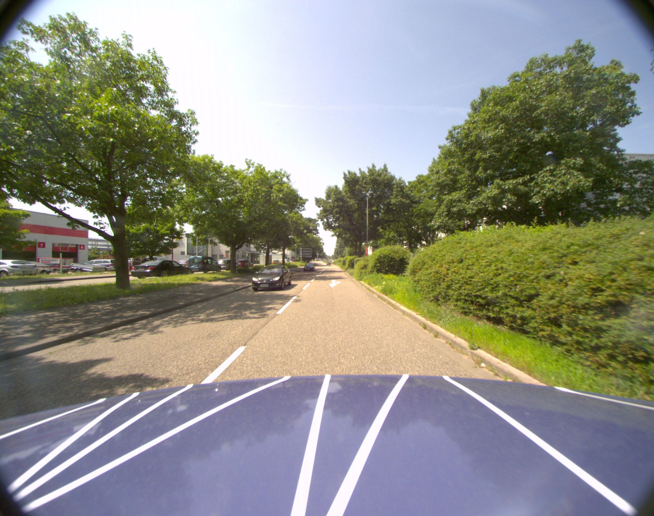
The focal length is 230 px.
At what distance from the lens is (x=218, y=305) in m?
9.12

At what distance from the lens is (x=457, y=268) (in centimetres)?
540

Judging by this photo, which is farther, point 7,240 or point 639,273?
point 7,240

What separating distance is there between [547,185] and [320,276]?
61.7 feet

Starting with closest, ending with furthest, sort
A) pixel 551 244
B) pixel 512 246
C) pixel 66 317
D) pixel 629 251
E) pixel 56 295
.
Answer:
pixel 629 251 < pixel 551 244 < pixel 512 246 < pixel 66 317 < pixel 56 295

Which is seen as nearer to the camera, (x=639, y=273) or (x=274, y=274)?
(x=639, y=273)

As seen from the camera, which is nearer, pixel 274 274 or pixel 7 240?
pixel 274 274

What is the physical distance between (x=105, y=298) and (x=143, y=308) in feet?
7.98

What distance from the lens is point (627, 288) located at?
2.36 metres

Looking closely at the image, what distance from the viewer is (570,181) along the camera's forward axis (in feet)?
40.8

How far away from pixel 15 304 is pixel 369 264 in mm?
16196

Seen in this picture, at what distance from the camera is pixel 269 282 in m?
12.1

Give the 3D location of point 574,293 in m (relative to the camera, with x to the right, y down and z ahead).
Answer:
(3.08, 0.41, 2.86)

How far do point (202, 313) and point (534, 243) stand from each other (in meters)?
9.23

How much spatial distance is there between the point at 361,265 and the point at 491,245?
11746 mm

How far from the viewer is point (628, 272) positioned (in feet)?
8.09

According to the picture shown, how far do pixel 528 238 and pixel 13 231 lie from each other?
1004 inches

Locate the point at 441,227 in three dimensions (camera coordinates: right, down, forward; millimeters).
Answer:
(14084, -4132, 28632)

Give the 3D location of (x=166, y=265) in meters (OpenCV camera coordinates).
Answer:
(-12.15, 0.39, 17.20)

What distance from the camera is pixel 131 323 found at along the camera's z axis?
631 centimetres

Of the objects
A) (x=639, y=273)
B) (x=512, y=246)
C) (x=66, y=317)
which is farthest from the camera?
(x=66, y=317)

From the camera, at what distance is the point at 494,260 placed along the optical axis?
461 centimetres

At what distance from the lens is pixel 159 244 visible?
84.8 ft
